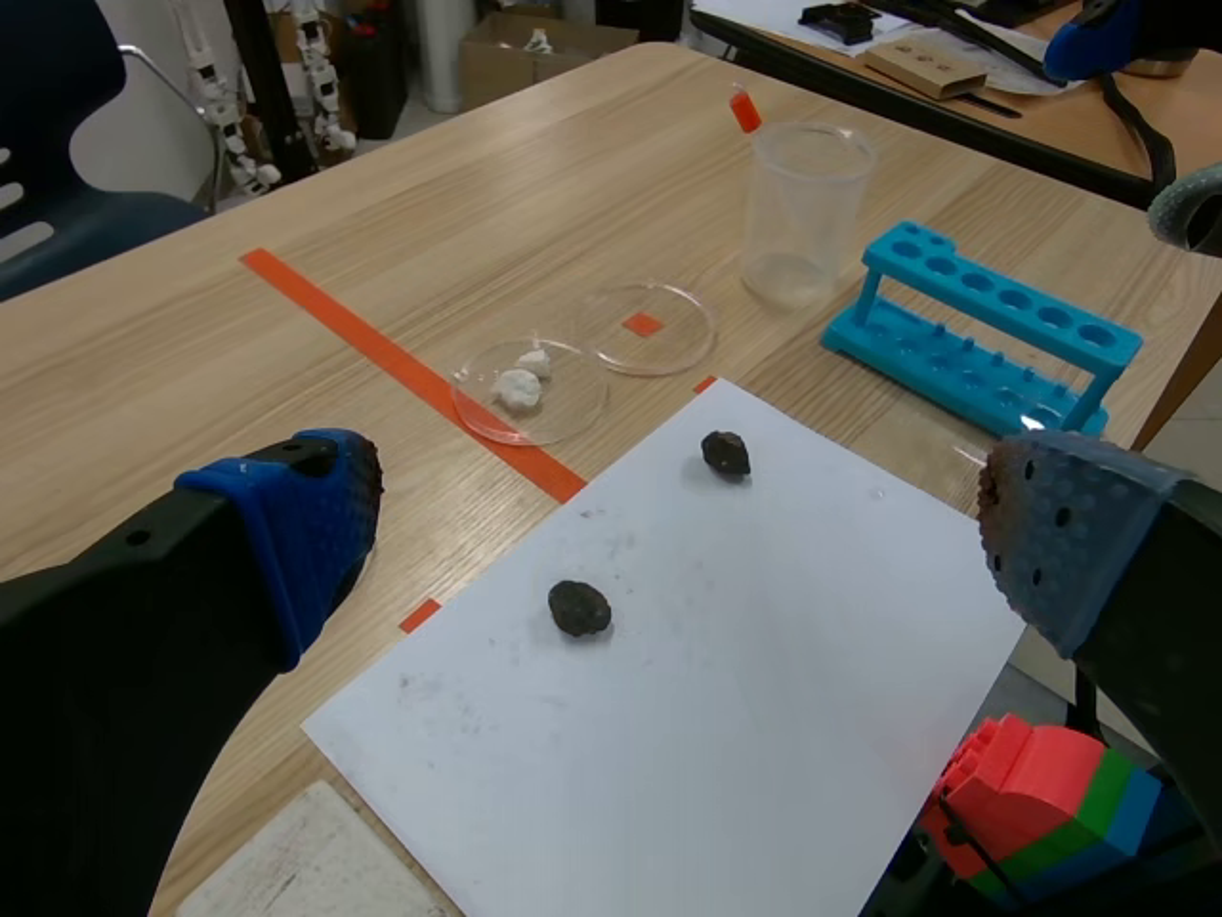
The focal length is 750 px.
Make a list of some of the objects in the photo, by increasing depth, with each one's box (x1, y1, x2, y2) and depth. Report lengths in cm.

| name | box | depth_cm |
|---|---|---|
| colorful toy block | [920, 716, 1161, 906] | 27.1 |
| white paper sheet | [304, 382, 1022, 917] | 33.2 |
| dark rock | [548, 581, 611, 636] | 33.5 |
| dark rock | [701, 432, 750, 478] | 40.1 |
| white lump | [493, 369, 542, 415] | 43.0 |
| clear plastic cup | [743, 124, 876, 309] | 44.1 |
| blue test tube rack | [823, 222, 1142, 436] | 44.3 |
| white lump | [516, 348, 552, 380] | 44.8 |
| clear petri dish | [453, 338, 609, 445] | 45.1 |
| clear petri dish | [575, 281, 716, 376] | 49.3 |
| wooden block with holes | [863, 38, 987, 99] | 80.0 |
| white paper sheet | [905, 11, 1081, 96] | 83.1 |
| dark blue chair | [0, 0, 206, 302] | 94.3 |
| cardboard box | [460, 13, 638, 111] | 223.5 |

